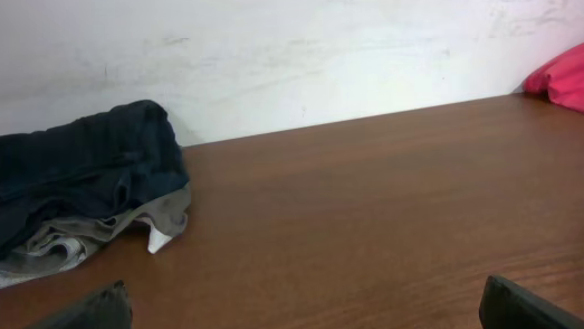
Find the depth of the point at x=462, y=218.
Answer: 382 mm
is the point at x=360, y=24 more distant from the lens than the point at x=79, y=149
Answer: yes
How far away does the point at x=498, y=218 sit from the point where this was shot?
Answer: 376 mm
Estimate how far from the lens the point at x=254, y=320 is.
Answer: 297 mm
